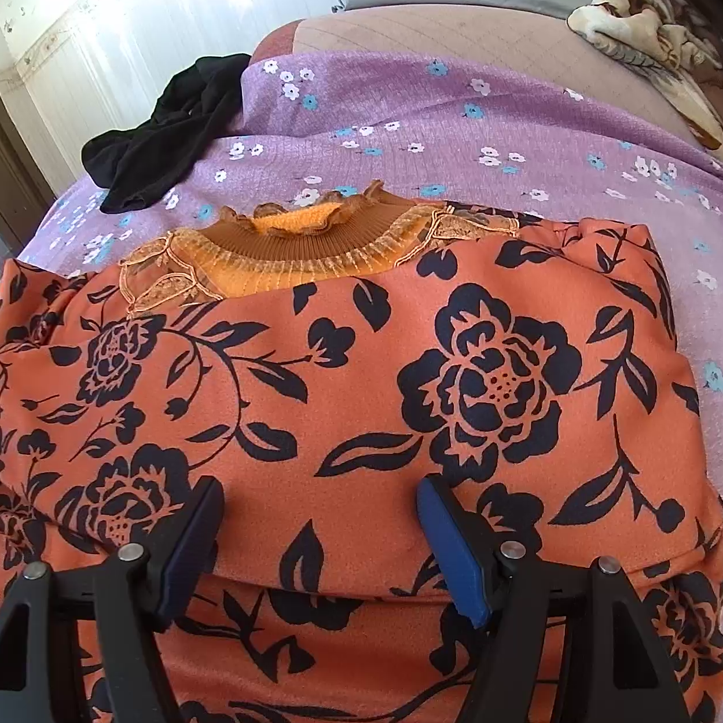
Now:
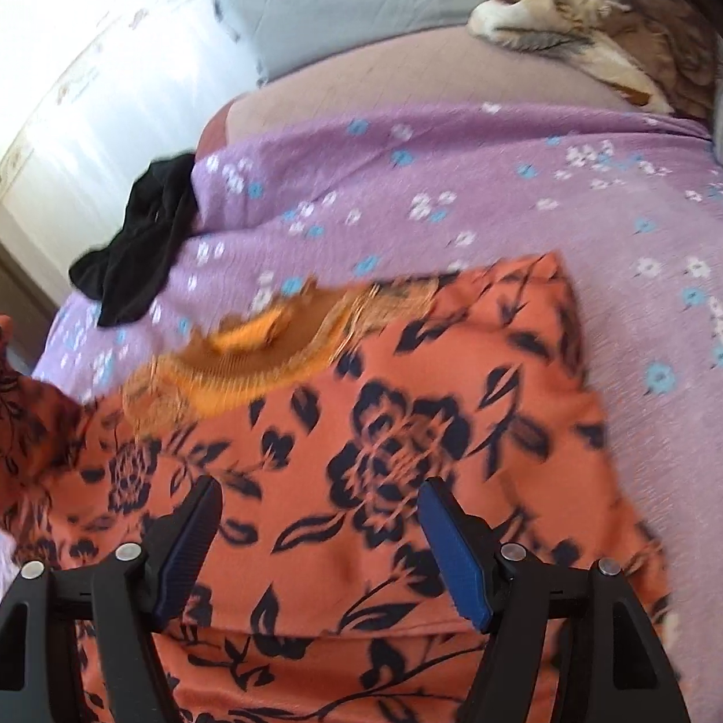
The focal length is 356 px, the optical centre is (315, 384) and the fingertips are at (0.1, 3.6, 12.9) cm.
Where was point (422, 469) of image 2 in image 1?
[521, 396]
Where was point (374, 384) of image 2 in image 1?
[470, 289]
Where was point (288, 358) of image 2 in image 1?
[346, 251]
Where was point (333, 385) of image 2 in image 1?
[411, 283]
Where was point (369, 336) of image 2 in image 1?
[457, 243]
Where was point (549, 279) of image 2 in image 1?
[642, 246]
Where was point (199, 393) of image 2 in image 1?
[224, 271]
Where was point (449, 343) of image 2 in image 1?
[555, 270]
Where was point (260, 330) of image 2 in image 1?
[314, 216]
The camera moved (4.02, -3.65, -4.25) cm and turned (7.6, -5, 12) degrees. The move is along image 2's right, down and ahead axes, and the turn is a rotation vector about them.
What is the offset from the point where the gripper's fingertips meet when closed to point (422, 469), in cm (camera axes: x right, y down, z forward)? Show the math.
In image 1: (521, 396)
Lens distortion: too large to triangulate
Depth: about 15.2 cm
Right of the camera: about 4.8 cm
Down from the camera: about 3.8 cm
From the fingertips = (right, down, depth) - fingertips = (4.8, 3.8, 15.2) - (0.1, 3.6, 12.9) = (4.7, 0.2, 2.3) cm
Would closing now pinch that exact spot? no
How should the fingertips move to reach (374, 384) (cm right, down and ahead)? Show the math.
In image 1: (470, 289)
Lens distortion: too large to triangulate
Depth: about 18.0 cm
Right of the camera = (x - centre x) * depth / focal length = (374 - 315) * 18.0 / 356 = 3.0 cm
Down from the camera = (y - centre y) * depth / focal length = (384 - 384) * 18.0 / 356 = 0.0 cm
From the fingertips = (right, down, depth) - fingertips = (3.0, 0.0, 18.0) - (0.1, 3.6, 12.9) = (2.9, -3.6, 5.1) cm
Would closing now pinch that exact spot? no
